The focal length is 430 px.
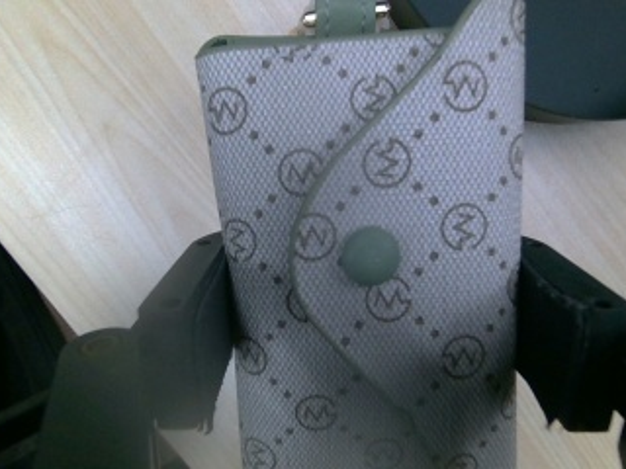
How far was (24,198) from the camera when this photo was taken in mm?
181

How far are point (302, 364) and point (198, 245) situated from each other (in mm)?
34

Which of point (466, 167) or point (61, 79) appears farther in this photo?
point (61, 79)

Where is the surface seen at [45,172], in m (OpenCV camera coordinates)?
(-0.110, -0.025, 0.178)

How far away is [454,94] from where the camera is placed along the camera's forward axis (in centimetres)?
6.8

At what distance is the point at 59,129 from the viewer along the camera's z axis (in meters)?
0.174

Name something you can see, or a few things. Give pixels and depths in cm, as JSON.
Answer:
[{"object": "grey patterned key pouch", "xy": [372, 255], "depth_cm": 7.2}]

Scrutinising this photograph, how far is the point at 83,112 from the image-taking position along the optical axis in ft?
0.565

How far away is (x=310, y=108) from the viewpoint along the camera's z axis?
0.234ft

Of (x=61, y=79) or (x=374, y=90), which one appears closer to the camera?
(x=374, y=90)

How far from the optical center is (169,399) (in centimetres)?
7.1

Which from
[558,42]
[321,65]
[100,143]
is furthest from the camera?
[100,143]

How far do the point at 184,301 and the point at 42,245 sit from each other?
5.81 inches

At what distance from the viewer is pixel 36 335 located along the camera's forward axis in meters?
0.253

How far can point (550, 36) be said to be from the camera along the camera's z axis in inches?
5.92

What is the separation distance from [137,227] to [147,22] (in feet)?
0.264

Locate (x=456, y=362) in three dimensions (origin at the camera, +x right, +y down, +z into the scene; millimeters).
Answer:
(27, 24, 78)

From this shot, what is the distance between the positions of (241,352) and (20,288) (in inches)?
8.89
